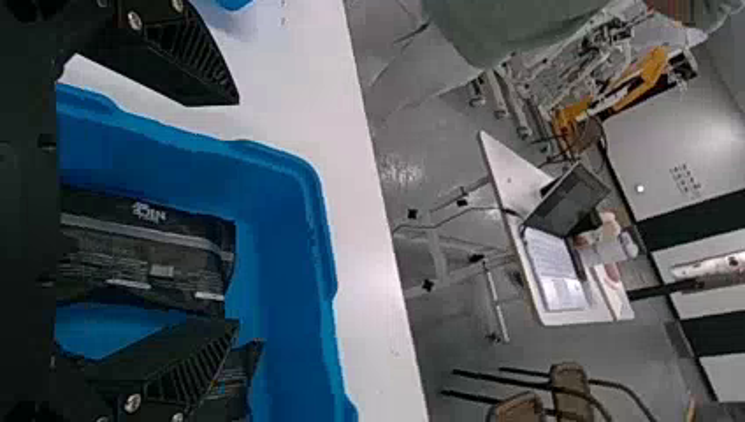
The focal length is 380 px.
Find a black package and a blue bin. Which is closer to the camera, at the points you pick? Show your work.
Black package: at (151, 257), depth ~ 25.7 cm
Blue bin: at (236, 180), depth ~ 31.6 cm
Comparison: 25.7 < 31.6
Answer: black package
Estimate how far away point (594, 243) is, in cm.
134.2
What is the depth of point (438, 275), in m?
1.287
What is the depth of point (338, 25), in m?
0.632
